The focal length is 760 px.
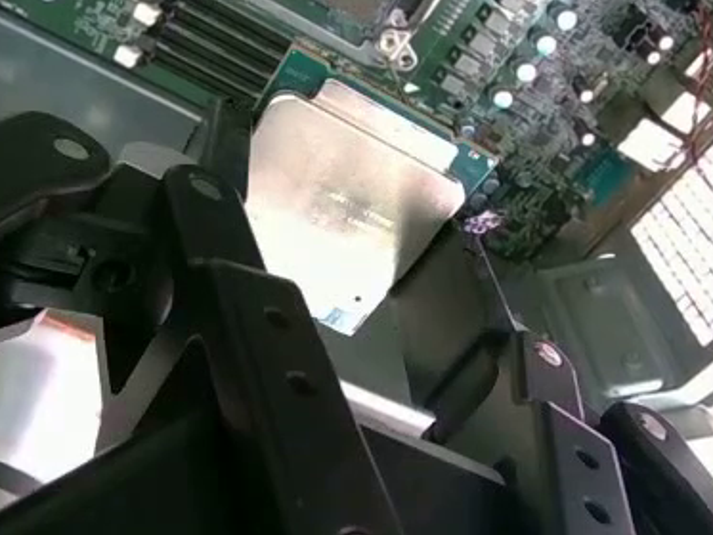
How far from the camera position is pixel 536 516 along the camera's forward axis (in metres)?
0.085

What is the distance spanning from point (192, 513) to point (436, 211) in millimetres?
101

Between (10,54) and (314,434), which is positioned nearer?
(314,434)

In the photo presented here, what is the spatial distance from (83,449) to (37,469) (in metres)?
0.025

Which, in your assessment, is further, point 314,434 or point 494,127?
point 494,127

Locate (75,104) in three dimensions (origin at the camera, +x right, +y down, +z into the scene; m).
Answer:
(-0.111, -0.065, 0.287)

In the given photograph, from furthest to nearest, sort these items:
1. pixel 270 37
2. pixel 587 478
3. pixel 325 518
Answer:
pixel 270 37 > pixel 587 478 > pixel 325 518

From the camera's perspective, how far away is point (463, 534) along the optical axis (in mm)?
82

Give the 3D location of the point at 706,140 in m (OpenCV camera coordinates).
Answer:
(0.143, -0.053, 0.324)

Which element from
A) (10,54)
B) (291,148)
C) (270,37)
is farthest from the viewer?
(270,37)

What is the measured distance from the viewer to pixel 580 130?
0.349 meters

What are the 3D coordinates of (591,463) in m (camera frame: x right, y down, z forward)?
(0.028, 0.024, 0.096)

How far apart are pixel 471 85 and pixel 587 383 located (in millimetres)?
136

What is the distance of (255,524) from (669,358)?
25.1 centimetres

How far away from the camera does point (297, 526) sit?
0.063 m

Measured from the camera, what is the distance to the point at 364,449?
7.4 centimetres

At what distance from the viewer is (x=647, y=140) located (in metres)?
0.327

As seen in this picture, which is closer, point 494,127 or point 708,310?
point 708,310

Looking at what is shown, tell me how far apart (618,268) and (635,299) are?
0.068 ft

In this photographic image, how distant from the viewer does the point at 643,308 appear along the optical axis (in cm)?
31.2

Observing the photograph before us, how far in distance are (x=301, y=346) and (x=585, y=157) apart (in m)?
0.305

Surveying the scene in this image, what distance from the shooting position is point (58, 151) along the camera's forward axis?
98 millimetres

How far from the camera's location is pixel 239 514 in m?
0.068
